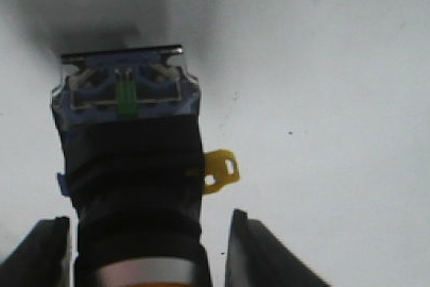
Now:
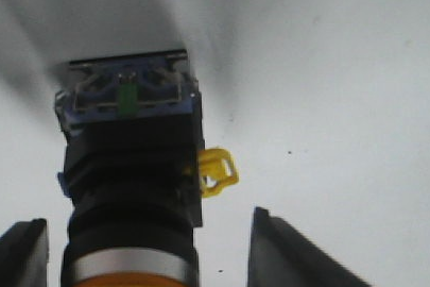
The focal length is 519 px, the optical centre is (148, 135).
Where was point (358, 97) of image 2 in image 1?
[355, 79]
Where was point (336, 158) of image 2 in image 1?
[334, 140]
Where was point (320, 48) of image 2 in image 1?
[318, 29]
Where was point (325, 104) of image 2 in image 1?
[324, 85]
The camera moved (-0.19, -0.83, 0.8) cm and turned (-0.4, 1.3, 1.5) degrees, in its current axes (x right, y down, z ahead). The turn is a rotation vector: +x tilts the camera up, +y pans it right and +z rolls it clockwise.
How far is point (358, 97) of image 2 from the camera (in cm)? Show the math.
In image 1: (355, 79)
Lens distortion: small
With the camera's turn undone = (355, 79) rotated by (0.4, -1.3, -1.5) degrees = (340, 71)
Disparity in y = 71 − 97 = -26 px
Pixels from centre = 71 − 135 = -64 px
Depth = (focal length × move down − pixels from centre × move ahead) ÷ disparity = (519 × (-0.83) − (-64) × 0.8) ÷ (-26) = (-430.77 − (-51.2)) ÷ (-26) = -379.57 ÷ (-26) = 14.6 cm
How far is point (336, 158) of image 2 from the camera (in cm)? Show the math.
In image 1: (334, 140)
Lens distortion: small
With the camera's turn undone = (334, 140) rotated by (0.4, -1.3, -1.5) degrees = (321, 132)
Disparity in y = 132 − 158 = -26 px
Pixels from centre = 132 − 135 = -3 px
Depth = (focal length × move down − pixels from centre × move ahead) ÷ disparity = (519 × (-0.83) − (-3) × 0.8) ÷ (-26) = (-430.77 − (-2.4)) ÷ (-26) = -428.37 ÷ (-26) = 16.5 cm
